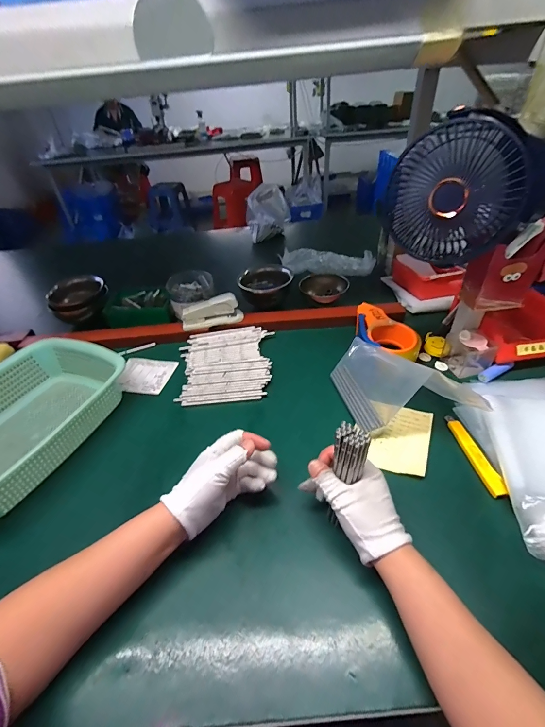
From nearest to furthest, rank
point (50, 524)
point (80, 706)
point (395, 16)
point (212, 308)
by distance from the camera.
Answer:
1. point (80, 706)
2. point (395, 16)
3. point (50, 524)
4. point (212, 308)

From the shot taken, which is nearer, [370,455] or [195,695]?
[195,695]

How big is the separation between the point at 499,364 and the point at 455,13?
0.46m

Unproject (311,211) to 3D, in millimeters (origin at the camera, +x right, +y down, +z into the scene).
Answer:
(317, -1235, 2713)

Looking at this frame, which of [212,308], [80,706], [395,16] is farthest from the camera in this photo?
[212,308]

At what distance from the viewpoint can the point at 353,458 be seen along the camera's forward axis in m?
0.33

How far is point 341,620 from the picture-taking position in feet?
1.12

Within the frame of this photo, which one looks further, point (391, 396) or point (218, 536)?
point (391, 396)

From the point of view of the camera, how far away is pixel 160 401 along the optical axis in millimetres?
577

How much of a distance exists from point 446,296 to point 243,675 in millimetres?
664

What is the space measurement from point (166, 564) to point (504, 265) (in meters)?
0.56

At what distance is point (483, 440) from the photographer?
457mm

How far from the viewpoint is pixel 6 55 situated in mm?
422

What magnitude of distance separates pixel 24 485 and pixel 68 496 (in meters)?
0.05

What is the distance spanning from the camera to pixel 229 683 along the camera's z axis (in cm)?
29.9

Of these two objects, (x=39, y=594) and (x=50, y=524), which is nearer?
(x=39, y=594)

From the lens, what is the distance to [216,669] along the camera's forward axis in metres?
0.31

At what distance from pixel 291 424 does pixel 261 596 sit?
0.754 feet

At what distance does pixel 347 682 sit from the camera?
0.29 metres

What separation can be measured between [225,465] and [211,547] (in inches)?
4.22

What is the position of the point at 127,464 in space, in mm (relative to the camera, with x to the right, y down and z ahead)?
(-212, 147, 487)

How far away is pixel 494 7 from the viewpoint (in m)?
0.35

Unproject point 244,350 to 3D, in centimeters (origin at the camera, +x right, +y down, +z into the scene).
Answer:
(-5.4, -2.6, 64.2)
